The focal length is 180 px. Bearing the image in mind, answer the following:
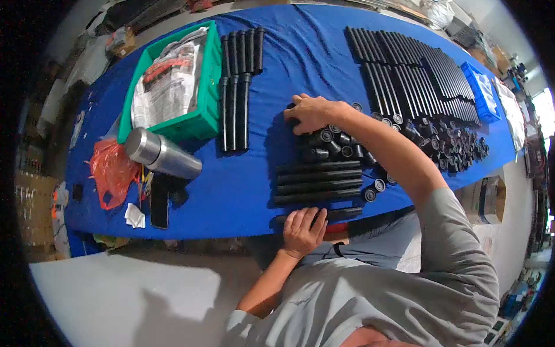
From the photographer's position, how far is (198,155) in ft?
1.482

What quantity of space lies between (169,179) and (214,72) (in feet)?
1.151

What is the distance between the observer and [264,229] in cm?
44.2

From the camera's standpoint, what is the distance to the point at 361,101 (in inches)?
18.54

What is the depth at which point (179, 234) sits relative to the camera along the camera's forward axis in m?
0.435

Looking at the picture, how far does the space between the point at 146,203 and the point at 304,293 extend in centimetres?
49.7

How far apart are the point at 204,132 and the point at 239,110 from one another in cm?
11.4

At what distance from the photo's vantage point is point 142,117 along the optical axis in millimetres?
408

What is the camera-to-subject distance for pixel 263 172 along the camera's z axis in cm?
45.8

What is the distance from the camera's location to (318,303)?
24.0 cm

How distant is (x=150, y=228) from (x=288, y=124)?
1.700 feet

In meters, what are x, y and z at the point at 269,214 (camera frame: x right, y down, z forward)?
(-0.021, 0.103, 0.444)

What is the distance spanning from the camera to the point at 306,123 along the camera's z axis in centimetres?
37.7

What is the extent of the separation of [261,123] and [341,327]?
47.9 centimetres

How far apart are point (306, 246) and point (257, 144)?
0.941ft

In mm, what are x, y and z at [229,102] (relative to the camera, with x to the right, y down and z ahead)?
(-141, -203, 477)

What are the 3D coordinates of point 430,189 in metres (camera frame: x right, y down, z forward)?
(0.234, 0.024, 0.200)

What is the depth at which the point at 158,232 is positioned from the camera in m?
0.434
